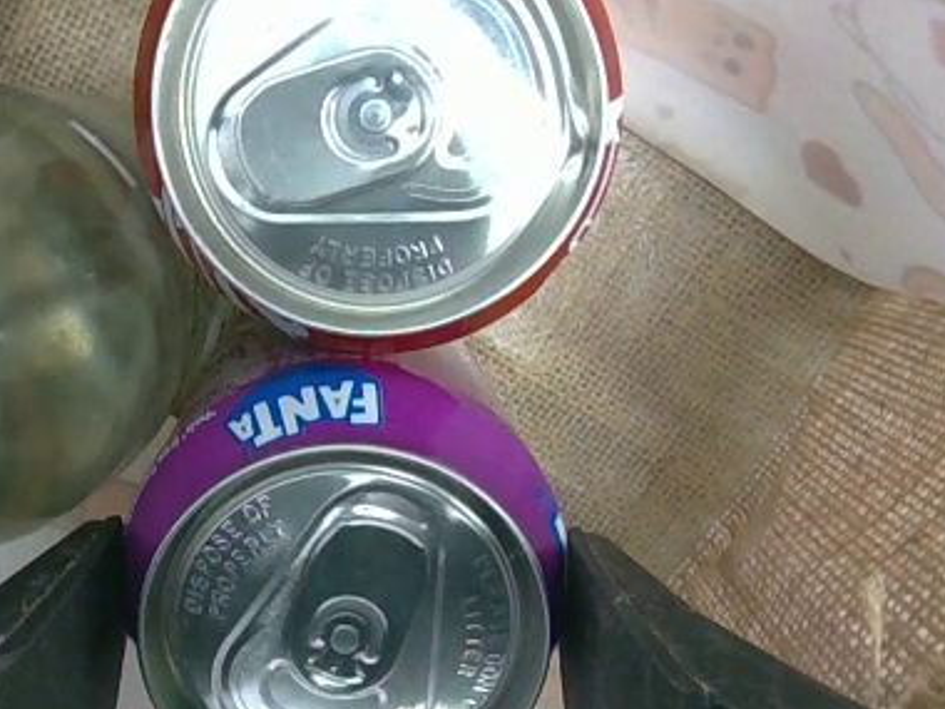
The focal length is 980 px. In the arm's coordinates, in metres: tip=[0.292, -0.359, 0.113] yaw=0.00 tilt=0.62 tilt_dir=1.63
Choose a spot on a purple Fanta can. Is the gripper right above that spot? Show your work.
Purple Fanta can: pixel (346, 536)
Where the gripper would land: (335, 552)
Error right in the picture ≈ 0.003 m
Error up in the picture ≈ 0.012 m
Picture right, in the arm's axes = (cos(yaw), sin(yaw)) = (cos(0.00), sin(0.00)) = (1.000, 0.000)
Picture up, in the arm's axes = (-sin(yaw), cos(yaw)) = (0.000, 1.000)
Move = error right * picture right + error up * picture up = 0.003 * (1.000, 0.000) + 0.012 * (0.000, 1.000) = (0.003, 0.012) m
New position = tip + move = (0.292, -0.359) + (0.003, 0.012) = (0.295, -0.347) m
Length of the move = sqrt(0.003^2 + 0.012^2) = 0.012 m
Lined up (within 0.02 m)? 0.012 < 0.02, so yes
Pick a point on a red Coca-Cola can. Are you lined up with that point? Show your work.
Red Coca-Cola can: pixel (381, 68)
Where the gripper would land: (335, 552)
Error right in the picture ≈ 0.006 m
Error up in the picture ≈ 0.067 m
Picture right, in the arm's axes = (cos(yaw), sin(yaw)) = (cos(0.00), sin(0.00)) = (1.000, 0.000)
Picture up, in the arm's axes = (-sin(yaw), cos(yaw)) = (0.000, 1.000)
Move = error right * picture right + error up * picture up = 0.006 * (1.000, 0.000) + 0.067 * (0.000, 1.000) = (0.006, 0.067) m
New position = tip + move = (0.292, -0.359) + (0.006, 0.067) = (0.298, -0.292) m
Length of the move = sqrt(0.006^2 + 0.067^2) = 0.067 m
Lined up (within 0.02 m)? 0.067 >= 0.02, so no
